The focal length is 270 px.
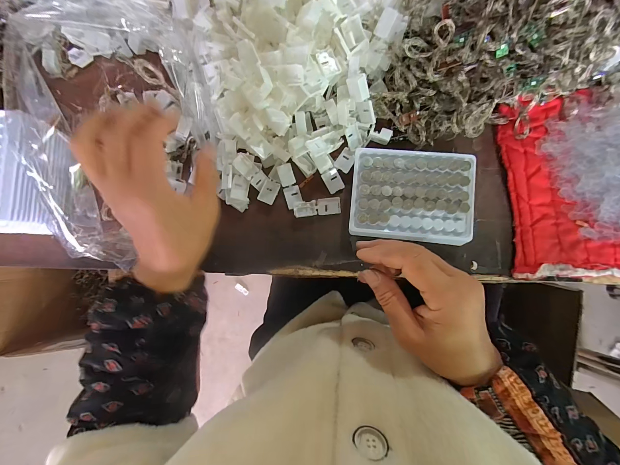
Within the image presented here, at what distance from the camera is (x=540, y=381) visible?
203 mm

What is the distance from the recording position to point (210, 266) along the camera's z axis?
1.073ft

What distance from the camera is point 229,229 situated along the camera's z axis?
0.331 m

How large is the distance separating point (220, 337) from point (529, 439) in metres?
1.012

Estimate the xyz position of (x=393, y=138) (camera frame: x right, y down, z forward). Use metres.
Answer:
(0.100, -0.112, 0.319)

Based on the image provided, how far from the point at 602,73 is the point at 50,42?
672 mm

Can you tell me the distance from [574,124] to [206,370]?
1192 millimetres

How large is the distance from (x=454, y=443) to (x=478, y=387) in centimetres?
5.3

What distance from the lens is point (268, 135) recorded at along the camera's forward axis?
313mm

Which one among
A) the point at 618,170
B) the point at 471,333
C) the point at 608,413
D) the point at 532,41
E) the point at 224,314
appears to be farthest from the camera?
the point at 224,314

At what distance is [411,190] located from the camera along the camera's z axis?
0.293 metres

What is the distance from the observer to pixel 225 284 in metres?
1.060

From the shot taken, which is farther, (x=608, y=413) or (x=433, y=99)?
(x=608, y=413)

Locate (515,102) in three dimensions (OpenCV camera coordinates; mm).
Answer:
(227, -144, 294)

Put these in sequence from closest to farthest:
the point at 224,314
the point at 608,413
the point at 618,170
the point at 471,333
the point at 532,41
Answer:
the point at 471,333
the point at 532,41
the point at 618,170
the point at 608,413
the point at 224,314

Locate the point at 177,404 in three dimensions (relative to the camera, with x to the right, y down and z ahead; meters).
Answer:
(-0.135, 0.174, 0.271)

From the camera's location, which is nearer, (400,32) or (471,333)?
(471,333)

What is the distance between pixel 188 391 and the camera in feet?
0.929

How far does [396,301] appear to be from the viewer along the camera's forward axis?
0.698 ft

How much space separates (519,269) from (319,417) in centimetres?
26.6

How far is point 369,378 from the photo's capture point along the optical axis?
0.238 meters

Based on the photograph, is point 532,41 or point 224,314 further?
point 224,314

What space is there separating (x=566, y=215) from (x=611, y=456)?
0.723ft
